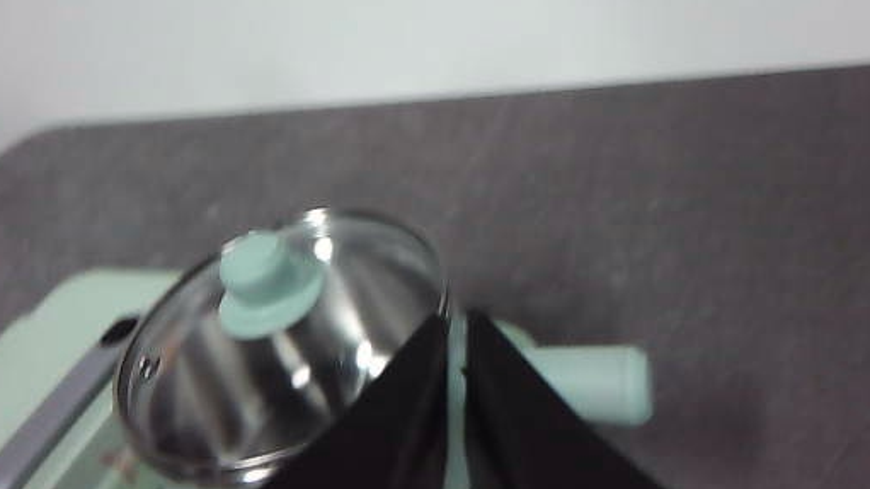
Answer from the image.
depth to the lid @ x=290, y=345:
333 mm
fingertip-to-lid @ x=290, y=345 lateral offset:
Left: 71 mm
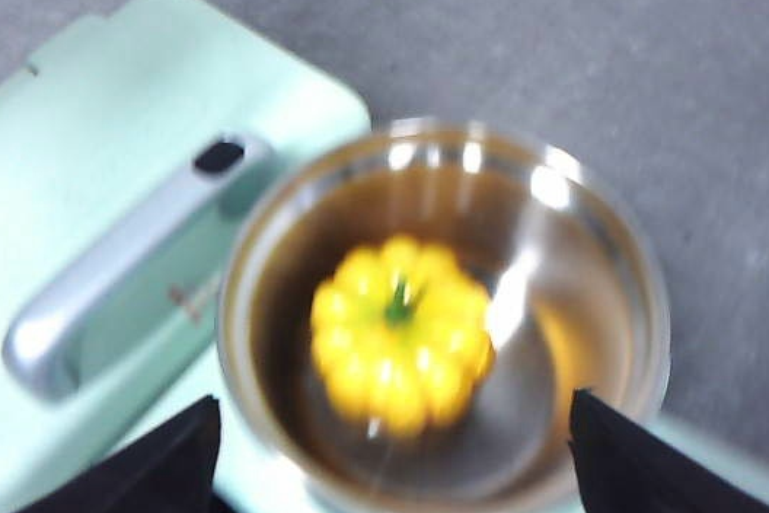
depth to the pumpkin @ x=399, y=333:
262 mm
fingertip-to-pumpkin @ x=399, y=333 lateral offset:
Right: 2 mm
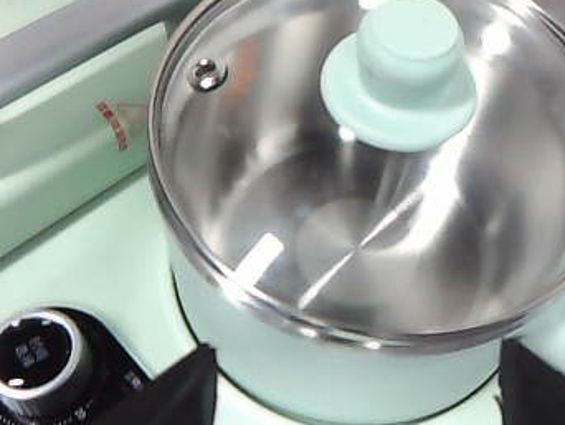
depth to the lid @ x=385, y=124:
221 mm
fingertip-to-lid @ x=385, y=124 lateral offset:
Right: 8 mm
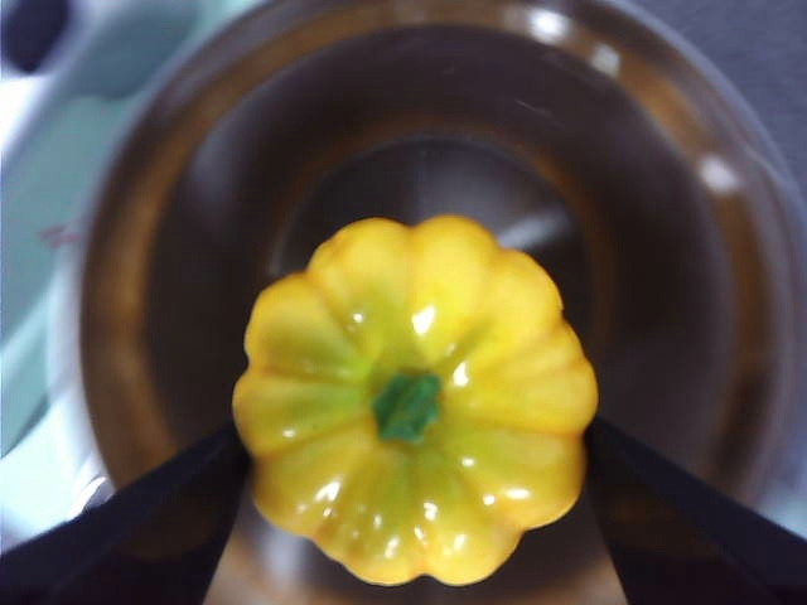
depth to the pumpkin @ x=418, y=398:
96 mm
